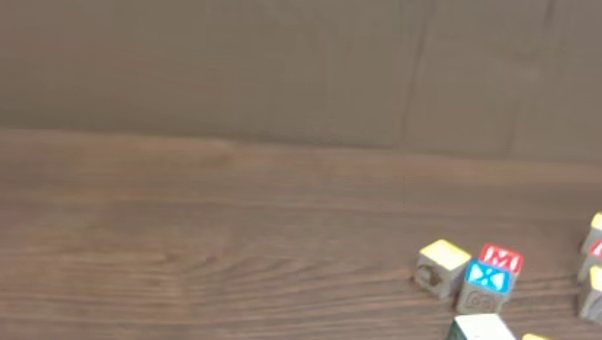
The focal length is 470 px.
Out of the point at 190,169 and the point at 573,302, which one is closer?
the point at 573,302

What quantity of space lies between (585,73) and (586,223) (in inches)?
7.98

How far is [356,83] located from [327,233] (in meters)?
0.22

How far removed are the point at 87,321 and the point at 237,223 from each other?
164mm

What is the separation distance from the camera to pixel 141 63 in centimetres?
57.0

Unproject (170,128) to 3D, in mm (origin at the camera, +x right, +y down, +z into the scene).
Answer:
(-167, -52, 608)

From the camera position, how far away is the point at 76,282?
35.2 centimetres

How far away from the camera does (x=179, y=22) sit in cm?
55.0

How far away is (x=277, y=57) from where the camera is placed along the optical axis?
0.57m

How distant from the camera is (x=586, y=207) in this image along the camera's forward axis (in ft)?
1.73

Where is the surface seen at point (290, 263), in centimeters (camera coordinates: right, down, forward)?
(-0.9, 8.0, 39.6)

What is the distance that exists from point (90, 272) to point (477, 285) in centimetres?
29.7

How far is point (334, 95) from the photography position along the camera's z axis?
0.59m

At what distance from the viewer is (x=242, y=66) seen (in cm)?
57.4

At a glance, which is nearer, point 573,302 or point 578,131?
point 573,302

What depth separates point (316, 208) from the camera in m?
0.48
